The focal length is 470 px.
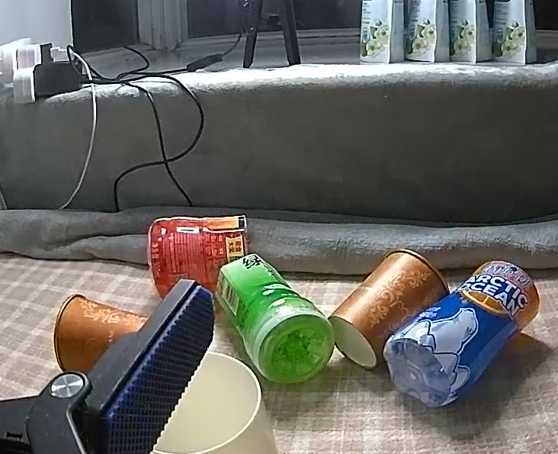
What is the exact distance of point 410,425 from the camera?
29.2 cm

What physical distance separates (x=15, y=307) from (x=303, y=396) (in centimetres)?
34.3

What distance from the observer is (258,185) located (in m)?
0.518

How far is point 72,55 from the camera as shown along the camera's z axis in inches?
22.44

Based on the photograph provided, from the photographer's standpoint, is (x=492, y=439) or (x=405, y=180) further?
(x=405, y=180)

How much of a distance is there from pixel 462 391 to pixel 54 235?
19.64 inches

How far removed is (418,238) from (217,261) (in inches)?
7.52

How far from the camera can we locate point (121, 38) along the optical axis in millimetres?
1141

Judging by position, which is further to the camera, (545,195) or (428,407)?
(545,195)

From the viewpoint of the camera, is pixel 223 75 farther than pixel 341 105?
Yes

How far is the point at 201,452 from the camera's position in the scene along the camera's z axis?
191 mm

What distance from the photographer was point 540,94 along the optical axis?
405 mm

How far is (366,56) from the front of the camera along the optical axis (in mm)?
608

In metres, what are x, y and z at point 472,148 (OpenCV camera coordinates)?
(0.196, -0.079, 0.447)

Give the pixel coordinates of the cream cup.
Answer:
(217, 445)

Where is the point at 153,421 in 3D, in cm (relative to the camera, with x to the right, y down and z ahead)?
(-2.8, 4.0, 8.9)

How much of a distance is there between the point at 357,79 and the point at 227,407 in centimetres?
33.4

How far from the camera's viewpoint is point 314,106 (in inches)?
18.40
